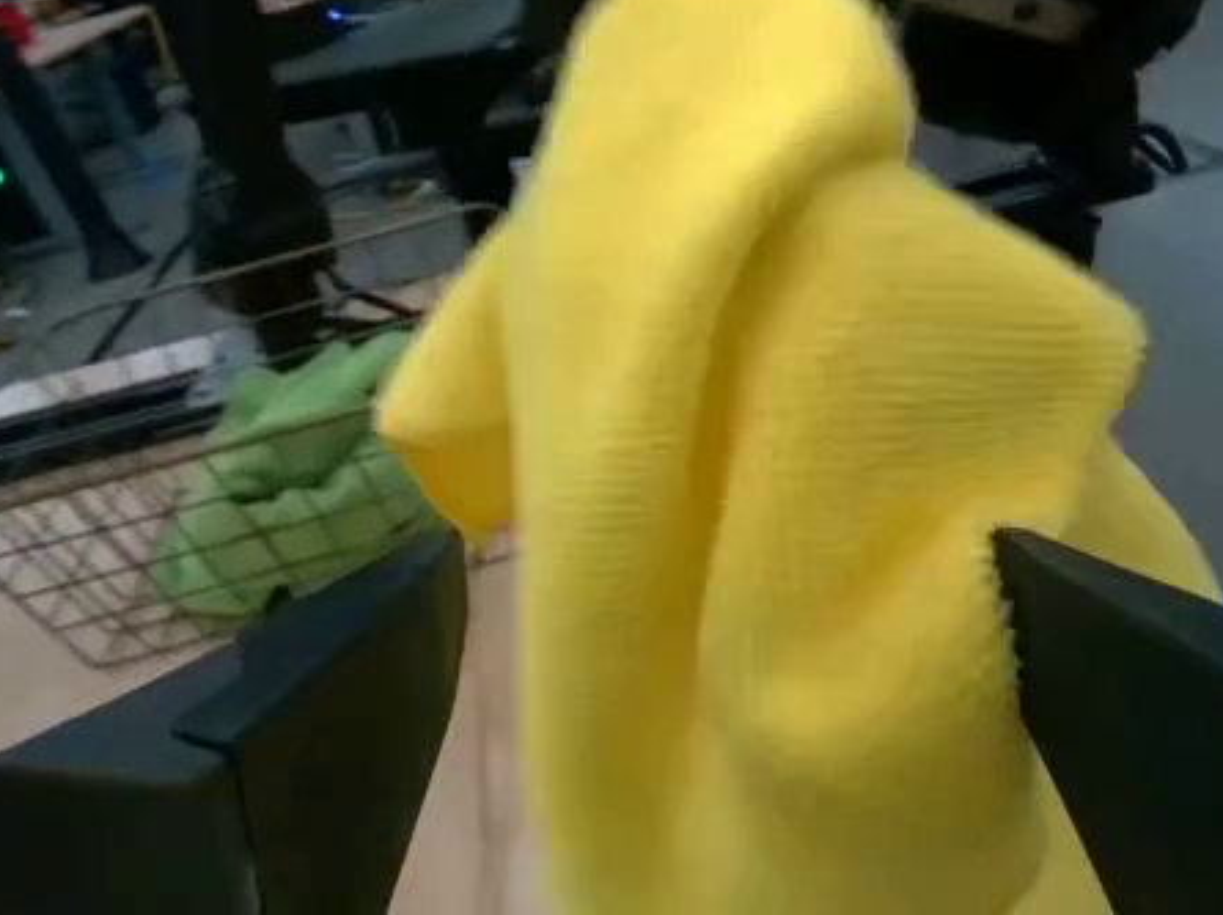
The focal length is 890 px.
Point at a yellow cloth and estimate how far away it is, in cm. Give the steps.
Location: (759, 375)
Opposite edges: (520, 567), (1141, 336)
Span in the image = √((1141 - 520)² + (567 - 336)²) = 663 px
Physical span ≈ 8.2 cm
Depth = focal length × physical span / span in the image = 890 × 8.2 / 663 = 11.0 cm
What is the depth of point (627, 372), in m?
0.105
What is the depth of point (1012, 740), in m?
0.101
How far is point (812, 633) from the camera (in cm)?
10.4
